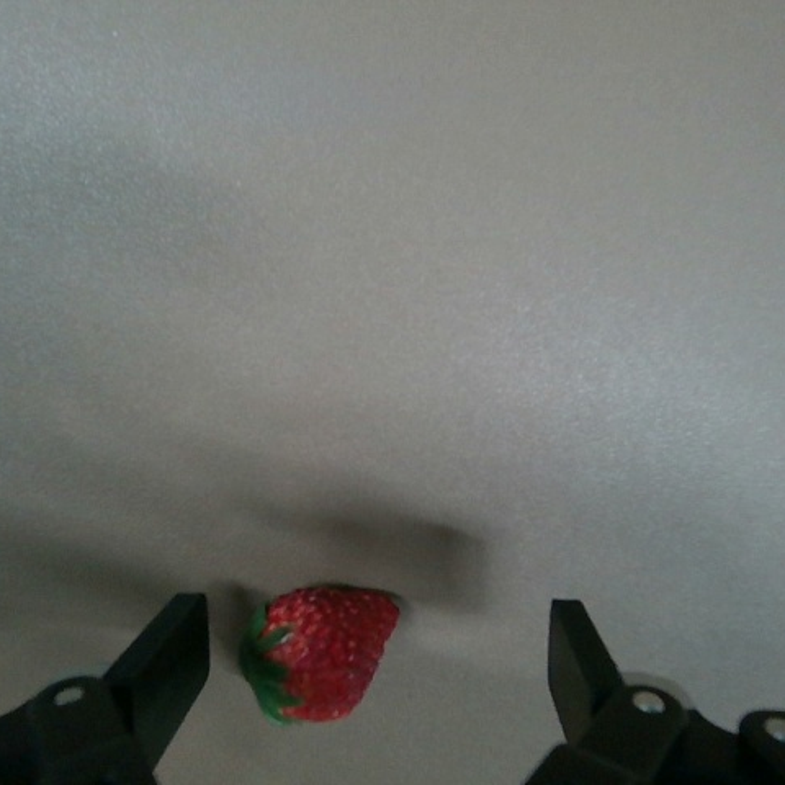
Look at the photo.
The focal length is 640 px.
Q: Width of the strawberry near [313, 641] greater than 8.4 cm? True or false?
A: false
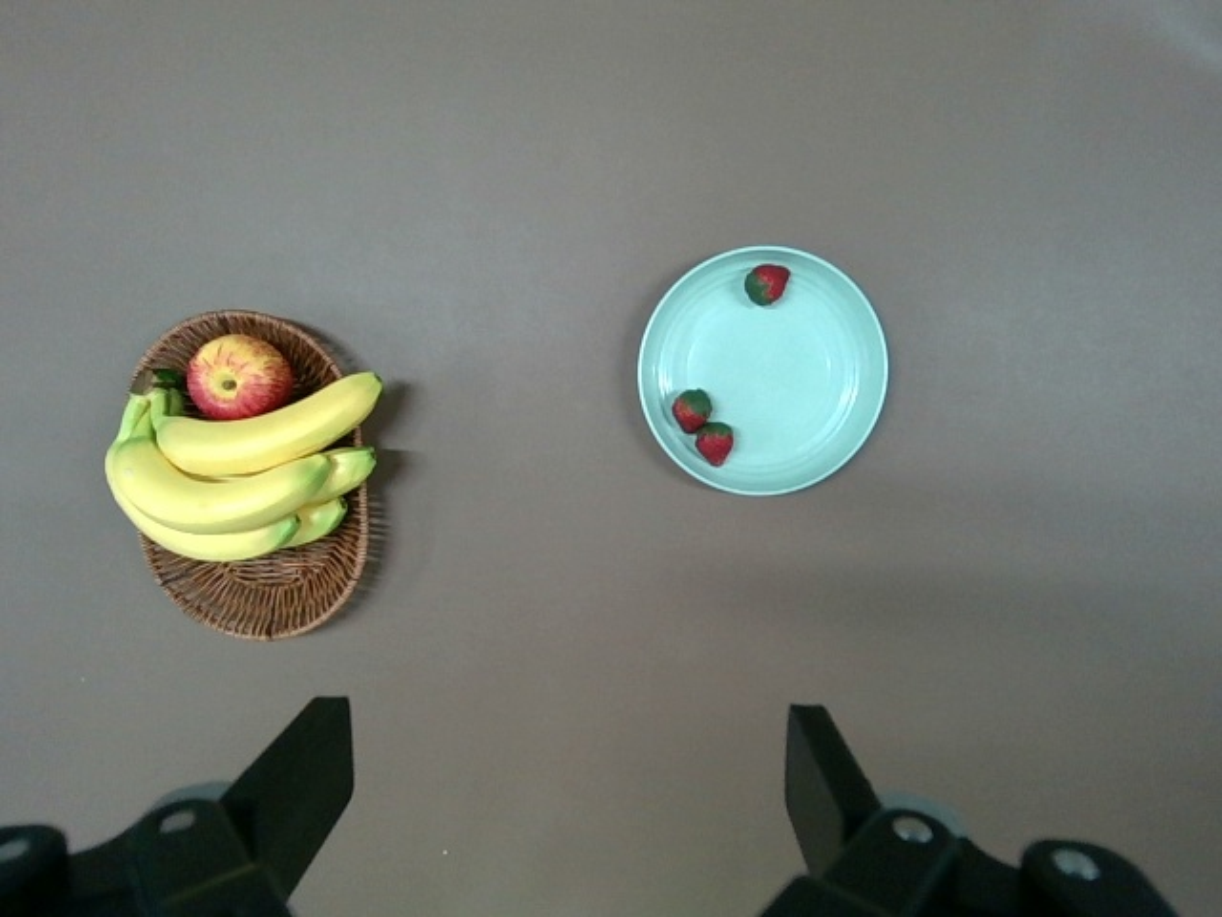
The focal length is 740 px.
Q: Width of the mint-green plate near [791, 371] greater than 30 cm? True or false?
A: false
